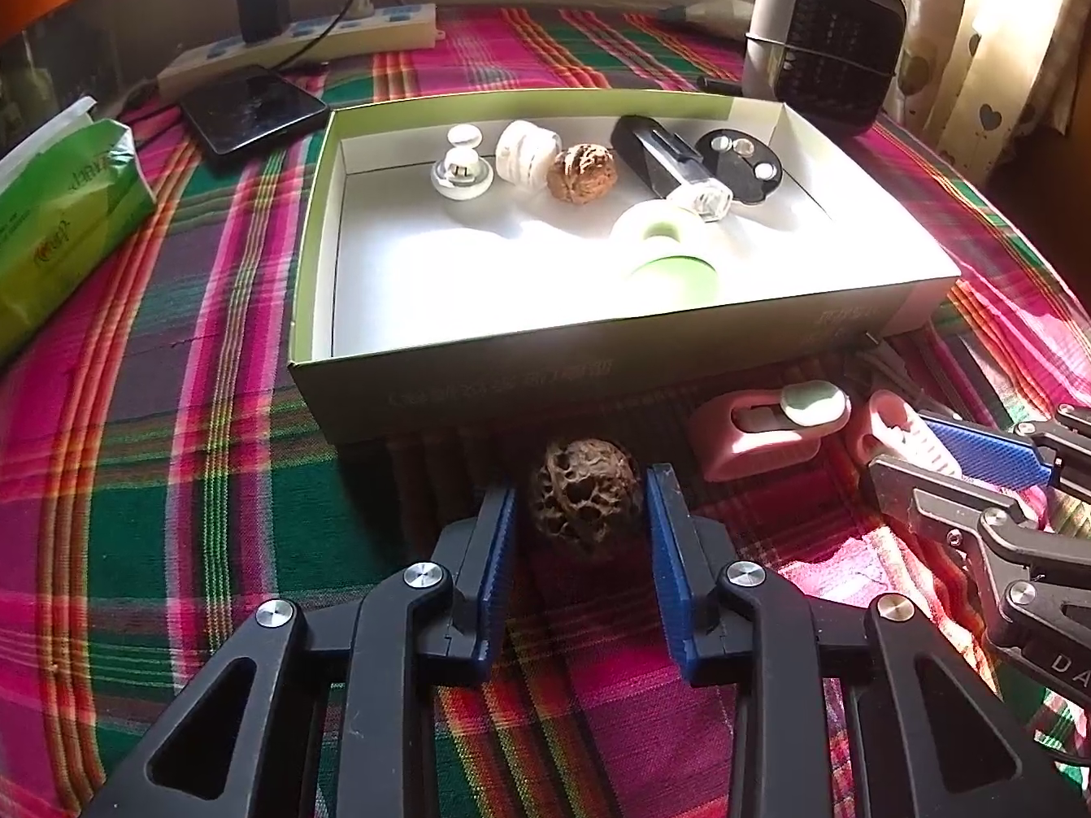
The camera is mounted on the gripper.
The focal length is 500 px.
Prompt: How wide is the dark pitted walnut near (583,502), so I know how far to open the claw? Answer in a sentence.
Response: To fit around the dark pitted walnut near (583,502), the fingers should spread 2.6 cm.

Prompt: Give an estimate of the distance between the plaid tabletop near (176,450) and the dark pitted walnut near (583,502). Answer in a sentence.
Response: The plaid tabletop near (176,450) and the dark pitted walnut near (583,502) sit about 12.8 cm from each other.

